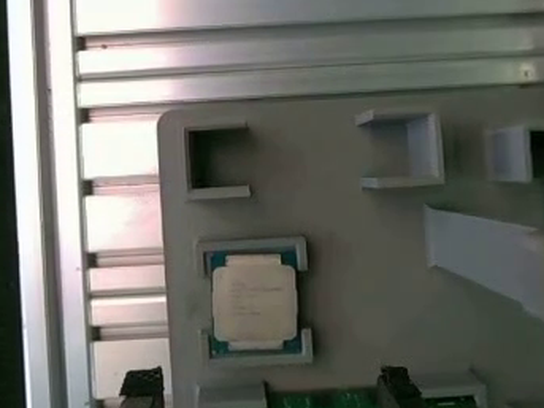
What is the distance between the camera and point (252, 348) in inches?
13.14

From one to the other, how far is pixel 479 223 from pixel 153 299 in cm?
17.5

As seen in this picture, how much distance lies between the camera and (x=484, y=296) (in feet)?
1.16

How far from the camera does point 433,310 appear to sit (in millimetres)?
351

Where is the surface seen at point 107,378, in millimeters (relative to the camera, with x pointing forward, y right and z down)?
(349, -91, 95)

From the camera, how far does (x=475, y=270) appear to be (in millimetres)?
289

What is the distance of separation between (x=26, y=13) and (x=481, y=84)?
0.26m

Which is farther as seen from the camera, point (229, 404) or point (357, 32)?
point (357, 32)

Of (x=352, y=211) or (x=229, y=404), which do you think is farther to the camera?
(x=352, y=211)

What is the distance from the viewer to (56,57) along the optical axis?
1.101ft

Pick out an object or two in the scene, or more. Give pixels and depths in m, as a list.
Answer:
- narrow green circuit strip (321, 405): 0.333 m
- fixture (378, 283): 0.348 m
- cpu (254, 300): 0.328 m

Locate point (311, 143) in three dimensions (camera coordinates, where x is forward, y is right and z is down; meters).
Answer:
(0.342, 0.021, -0.033)

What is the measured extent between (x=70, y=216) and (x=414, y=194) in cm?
18.8

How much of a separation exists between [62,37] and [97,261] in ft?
0.41

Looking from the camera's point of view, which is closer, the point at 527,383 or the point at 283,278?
the point at 283,278

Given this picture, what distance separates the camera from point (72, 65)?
33.7 centimetres

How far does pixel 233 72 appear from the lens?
1.125 ft

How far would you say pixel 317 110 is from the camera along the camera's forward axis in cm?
34.1
